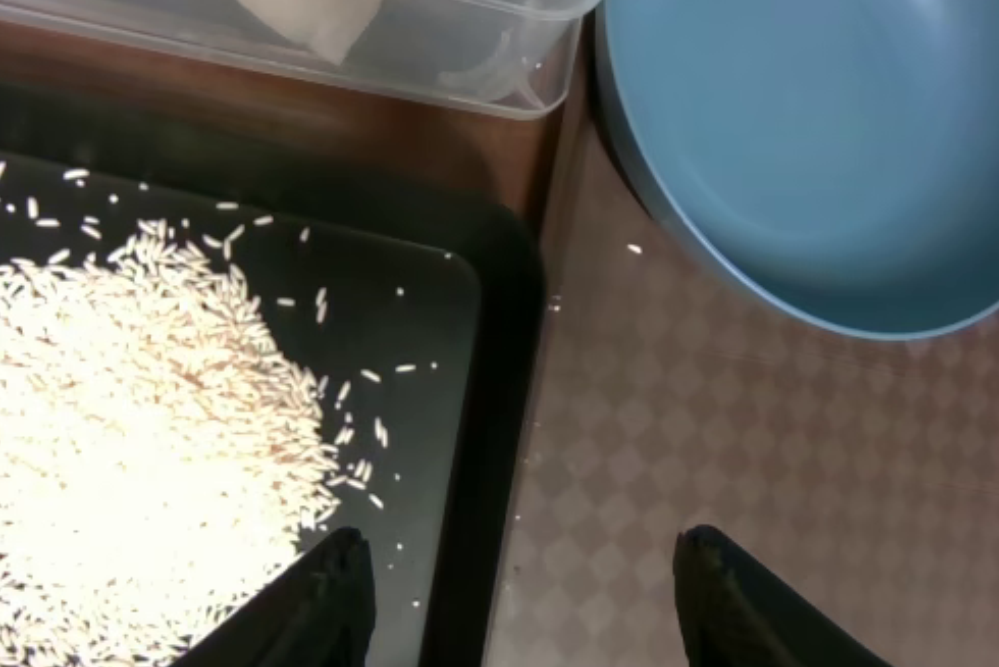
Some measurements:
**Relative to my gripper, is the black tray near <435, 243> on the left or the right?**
Left.

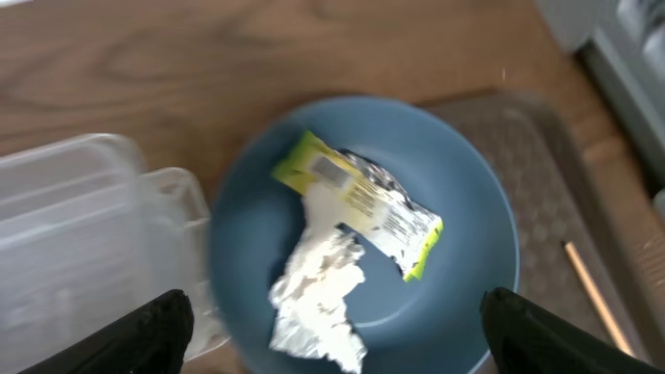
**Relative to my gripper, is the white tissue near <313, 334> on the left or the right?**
Left.

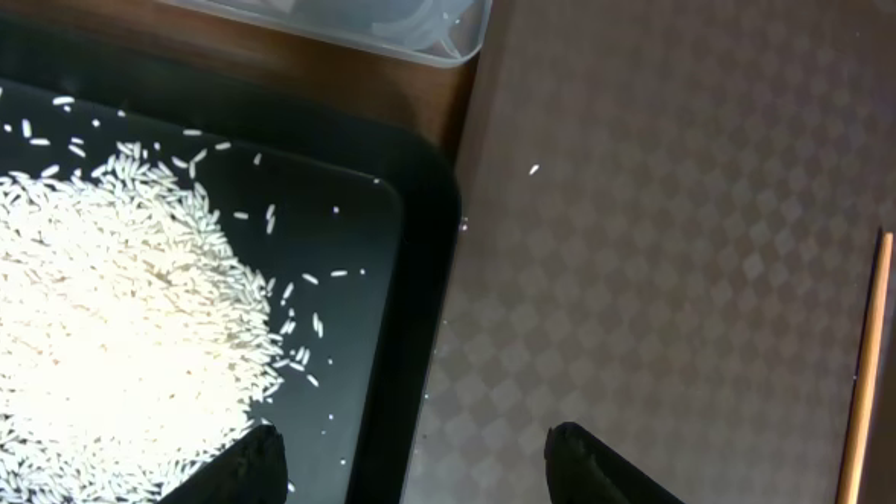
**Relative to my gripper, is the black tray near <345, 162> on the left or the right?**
Left.

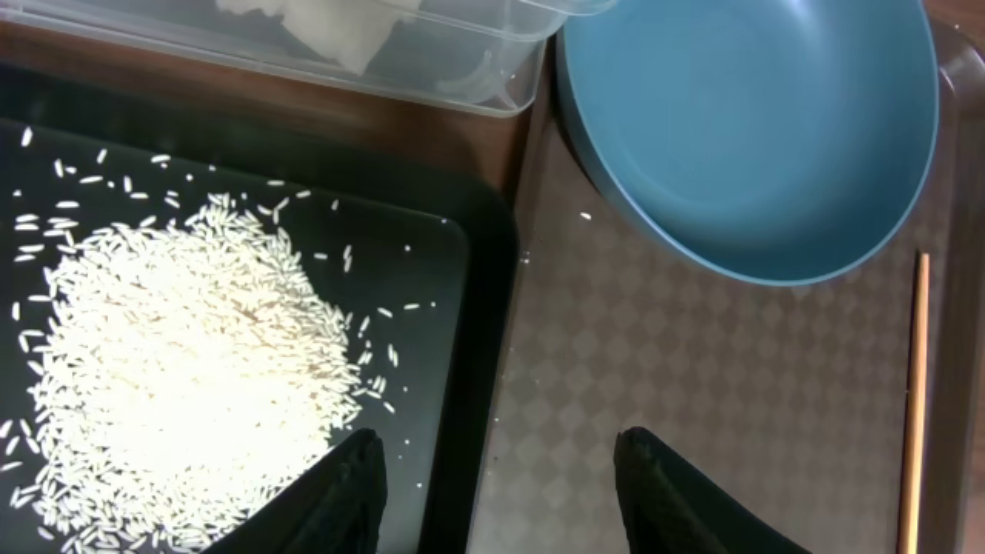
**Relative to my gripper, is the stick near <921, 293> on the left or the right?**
Right.

